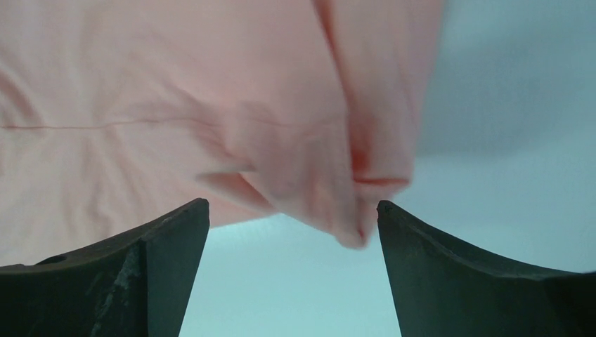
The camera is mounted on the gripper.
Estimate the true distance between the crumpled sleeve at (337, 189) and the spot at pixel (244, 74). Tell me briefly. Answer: Looks like 8.5 cm.
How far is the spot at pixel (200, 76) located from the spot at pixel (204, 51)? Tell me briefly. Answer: That's roughly 1.4 cm.
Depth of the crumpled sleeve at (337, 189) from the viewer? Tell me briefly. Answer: It's 18.2 cm away.
